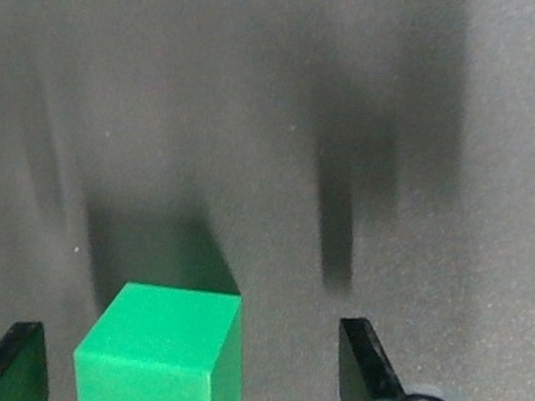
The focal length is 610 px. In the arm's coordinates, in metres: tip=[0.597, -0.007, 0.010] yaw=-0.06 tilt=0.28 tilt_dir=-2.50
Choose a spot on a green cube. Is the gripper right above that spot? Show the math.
Green cube: at (158, 363)
Where the gripper would land: (193, 369)
Error right in the image ≈ -0.003 m
Error up in the image ≈ 0.015 m
Image right, in the arm's axes = (cos(yaw), sin(yaw)) = (cos(-0.06), sin(-0.06)) = (0.998, -0.060)
Image up, in the arm's axes = (-sin(yaw), cos(yaw)) = (0.060, 0.998)
Move = error right · image right + error up · image up = -0.003 · (0.998, -0.060) + 0.015 · (0.060, 0.998) = (-0.002, 0.015) m
New position = tip + move = (0.597, -0.007) + (-0.002, 0.015) = (0.595, 0.008) m
Distance to move = √((-0.002)² + 0.015²) = 0.015 m
Lined up (within 0.02 m)? 0.015 < 0.02, so yes
